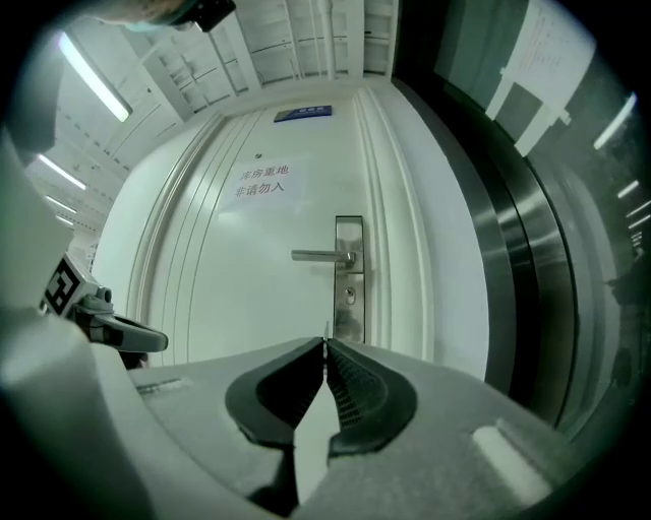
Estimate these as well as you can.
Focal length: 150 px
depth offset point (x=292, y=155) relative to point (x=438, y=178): 11.5 cm
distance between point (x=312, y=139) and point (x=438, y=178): 47.2 cm
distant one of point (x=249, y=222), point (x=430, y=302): Point (x=249, y=222)
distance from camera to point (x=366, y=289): 33.0 cm
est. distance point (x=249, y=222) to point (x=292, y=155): 29.5 cm
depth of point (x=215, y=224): 43.5 cm
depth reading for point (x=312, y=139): 50.8 cm
